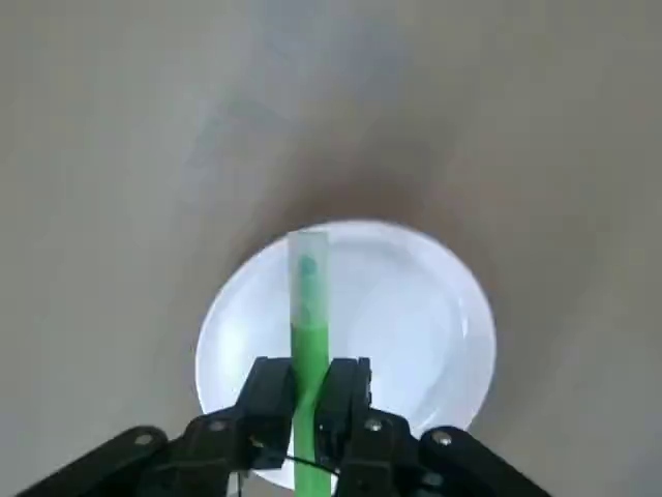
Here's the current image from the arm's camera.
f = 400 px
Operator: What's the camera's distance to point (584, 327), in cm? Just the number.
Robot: 27
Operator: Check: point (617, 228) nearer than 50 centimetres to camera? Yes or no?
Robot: yes
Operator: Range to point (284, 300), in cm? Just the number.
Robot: 24
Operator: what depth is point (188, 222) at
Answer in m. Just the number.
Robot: 0.23
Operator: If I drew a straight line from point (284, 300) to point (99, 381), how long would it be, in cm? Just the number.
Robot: 13
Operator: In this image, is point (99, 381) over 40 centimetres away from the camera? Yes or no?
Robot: no
